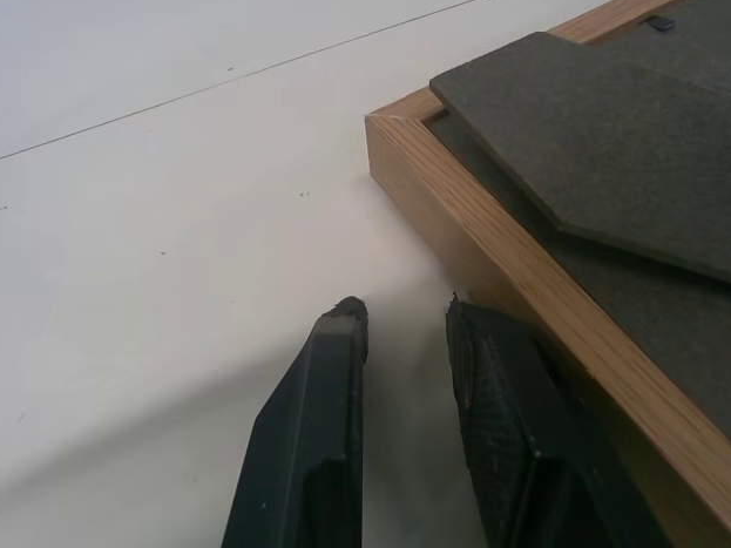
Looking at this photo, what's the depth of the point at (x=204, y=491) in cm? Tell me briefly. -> The point at (x=204, y=491) appears at a camera distance of 8.9 centimetres.
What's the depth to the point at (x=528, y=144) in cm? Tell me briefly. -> From the viewpoint of this photo, the point at (x=528, y=144) is 9.1 centimetres away.
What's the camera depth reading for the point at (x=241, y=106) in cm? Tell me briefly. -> The depth of the point at (x=241, y=106) is 15.1 centimetres.
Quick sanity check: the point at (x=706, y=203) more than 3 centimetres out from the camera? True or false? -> true
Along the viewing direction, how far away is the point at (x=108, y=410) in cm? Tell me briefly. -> The point at (x=108, y=410) sits 9.9 centimetres from the camera.
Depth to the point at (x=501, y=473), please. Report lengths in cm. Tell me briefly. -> Measured from the camera, the point at (x=501, y=473) is 6.5 centimetres away.
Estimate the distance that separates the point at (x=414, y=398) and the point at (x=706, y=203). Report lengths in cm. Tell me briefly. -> Taking depth into account, the point at (x=414, y=398) and the point at (x=706, y=203) are 6.5 centimetres apart.
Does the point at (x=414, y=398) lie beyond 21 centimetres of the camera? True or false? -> false
